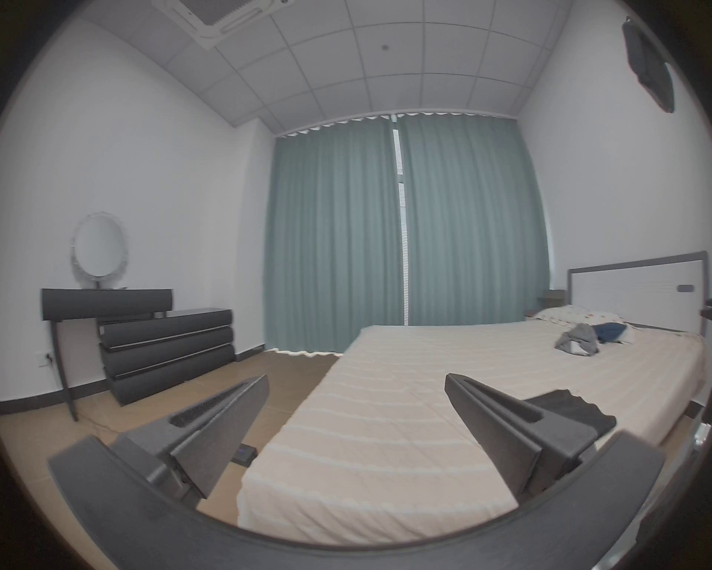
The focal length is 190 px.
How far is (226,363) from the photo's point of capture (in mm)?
1638

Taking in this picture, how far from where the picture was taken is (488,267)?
1.695m

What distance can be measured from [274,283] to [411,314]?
1584 mm

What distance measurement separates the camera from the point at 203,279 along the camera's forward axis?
1.759 metres

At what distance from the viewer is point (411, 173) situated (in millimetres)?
1862

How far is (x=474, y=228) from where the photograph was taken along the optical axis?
1727 mm

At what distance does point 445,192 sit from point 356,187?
970 mm

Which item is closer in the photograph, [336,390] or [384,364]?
[336,390]

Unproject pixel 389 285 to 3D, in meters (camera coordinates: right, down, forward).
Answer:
(0.341, -0.001, 1.901)

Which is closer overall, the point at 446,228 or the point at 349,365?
the point at 349,365

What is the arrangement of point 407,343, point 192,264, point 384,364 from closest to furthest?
point 384,364 < point 407,343 < point 192,264

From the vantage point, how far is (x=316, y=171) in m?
2.116

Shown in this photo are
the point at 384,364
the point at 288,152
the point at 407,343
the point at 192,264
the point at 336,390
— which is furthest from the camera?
the point at 288,152

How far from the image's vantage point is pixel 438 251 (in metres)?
1.803

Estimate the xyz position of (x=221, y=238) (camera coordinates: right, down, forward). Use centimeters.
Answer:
(-146.6, -50.9, 182.2)

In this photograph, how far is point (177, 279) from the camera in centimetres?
143.4

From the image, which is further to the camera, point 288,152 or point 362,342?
point 288,152

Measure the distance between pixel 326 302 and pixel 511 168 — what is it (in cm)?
266.0

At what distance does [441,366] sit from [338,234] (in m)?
1.664

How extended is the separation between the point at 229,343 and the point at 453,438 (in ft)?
6.780

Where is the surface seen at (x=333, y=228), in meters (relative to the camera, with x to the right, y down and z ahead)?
(-0.237, -0.620, 2.048)

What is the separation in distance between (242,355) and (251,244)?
48.46 inches

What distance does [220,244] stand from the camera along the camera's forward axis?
1.822 meters
